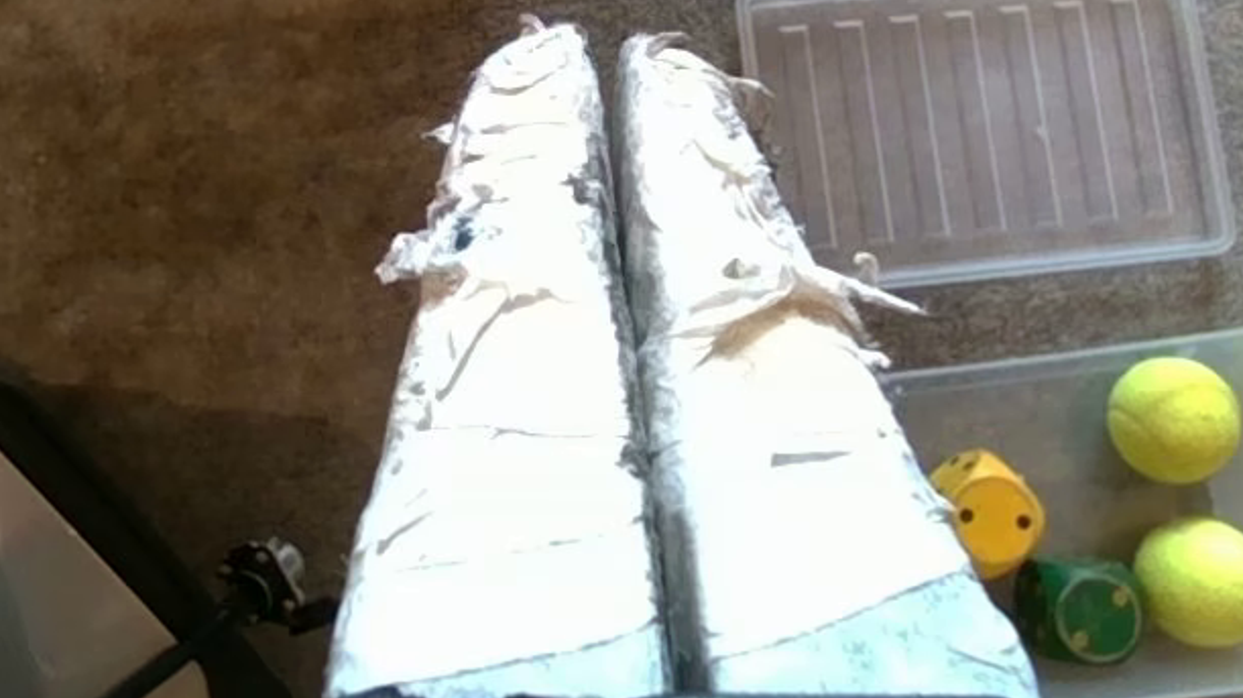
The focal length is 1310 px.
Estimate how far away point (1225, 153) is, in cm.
74.9
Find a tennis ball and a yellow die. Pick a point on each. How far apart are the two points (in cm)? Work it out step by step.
Tennis ball: at (1176, 418), depth ≈ 67.3 cm
Yellow die: at (1003, 499), depth ≈ 67.0 cm
Gap across the image ≈ 10.0 cm
Depth gap = 67.3 − 67.0 = 0.3 cm
Straight-line distance = √(gap across the image² + depth gap²) = √(10.0² + 0.3²) = 10.0 cm
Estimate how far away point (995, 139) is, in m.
0.74
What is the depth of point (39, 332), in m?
0.73
